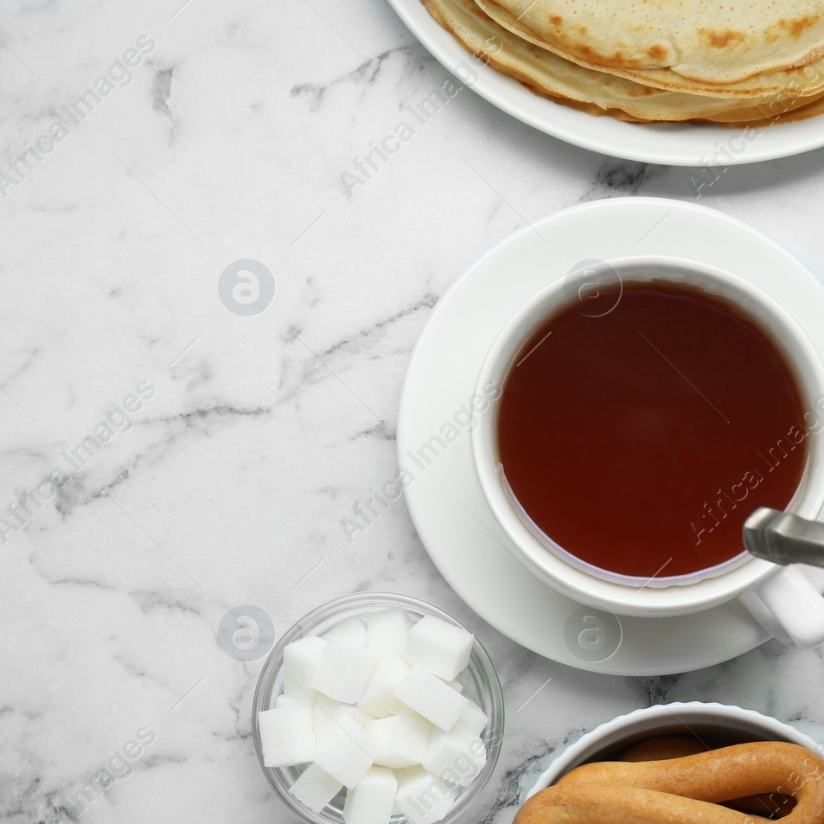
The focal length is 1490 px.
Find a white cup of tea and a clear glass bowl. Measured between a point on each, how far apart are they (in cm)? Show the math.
White cup of tea: at (728, 574), depth ≈ 43.0 cm
Clear glass bowl: at (473, 689), depth ≈ 49.2 cm
Offset in the image plane ≈ 8.3 cm
Depth offset = 49.2 − 43.0 = 6.2 cm
Straight-line distance = √(offset in the image plane² + depth offset²) = √(8.3² + 6.2²) = 10.4 cm
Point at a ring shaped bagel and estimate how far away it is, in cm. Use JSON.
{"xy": [708, 788], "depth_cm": 44.1}
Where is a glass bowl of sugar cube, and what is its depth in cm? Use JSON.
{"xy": [378, 719], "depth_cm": 48.3}
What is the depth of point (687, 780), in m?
0.442
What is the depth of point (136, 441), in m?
0.507
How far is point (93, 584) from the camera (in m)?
0.509
